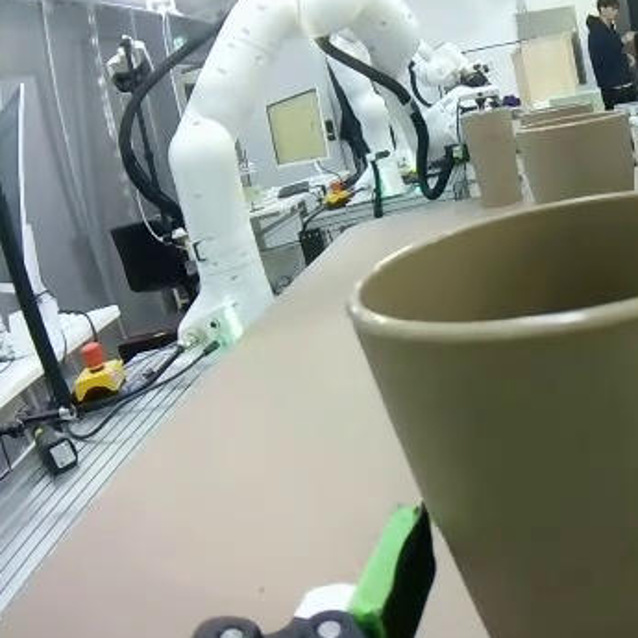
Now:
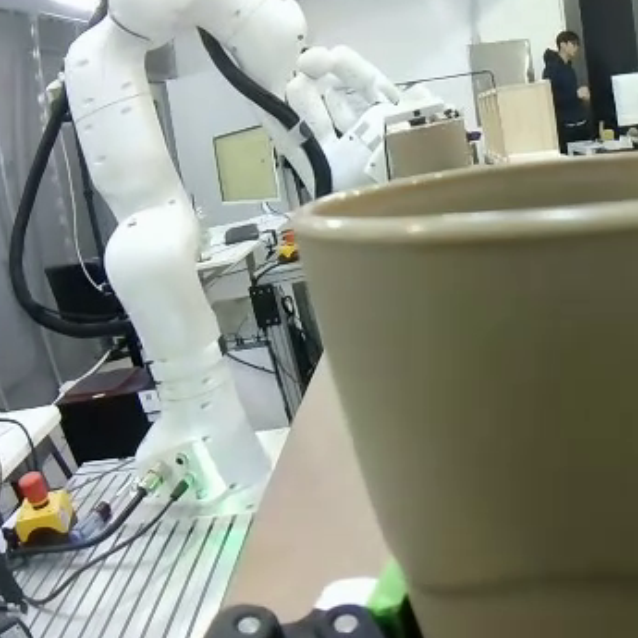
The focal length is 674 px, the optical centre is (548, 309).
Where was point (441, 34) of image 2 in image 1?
[487, 4]
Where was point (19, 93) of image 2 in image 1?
[80, 77]
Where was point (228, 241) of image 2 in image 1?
[281, 195]
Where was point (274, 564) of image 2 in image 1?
[258, 342]
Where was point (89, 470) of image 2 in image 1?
[142, 355]
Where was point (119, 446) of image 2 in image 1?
hidden
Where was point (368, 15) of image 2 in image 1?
out of view
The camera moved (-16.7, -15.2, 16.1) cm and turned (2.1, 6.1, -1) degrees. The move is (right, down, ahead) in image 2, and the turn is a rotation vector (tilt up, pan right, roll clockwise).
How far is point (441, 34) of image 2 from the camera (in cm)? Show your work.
Match in image 1: (487, 4)
Lens distortion: too large to triangulate
Estimated depth ≈ 505.7 cm
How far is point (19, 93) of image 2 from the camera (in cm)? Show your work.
Match in image 1: (80, 77)
Lens distortion: too large to triangulate
Estimated depth ≈ 333.3 cm
